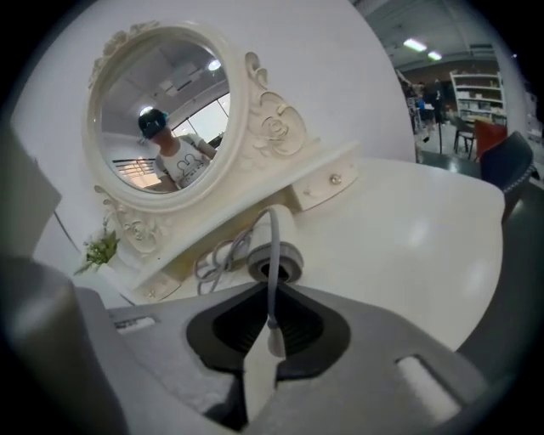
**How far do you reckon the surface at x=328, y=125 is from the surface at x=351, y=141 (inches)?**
~4.1 inches

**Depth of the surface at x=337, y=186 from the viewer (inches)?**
~10.2 inches

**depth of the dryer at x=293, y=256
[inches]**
~5.2 inches

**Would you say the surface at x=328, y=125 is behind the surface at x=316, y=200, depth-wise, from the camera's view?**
yes

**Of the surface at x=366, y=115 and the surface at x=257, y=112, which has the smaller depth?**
the surface at x=257, y=112

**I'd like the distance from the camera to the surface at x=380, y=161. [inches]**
~11.1 inches

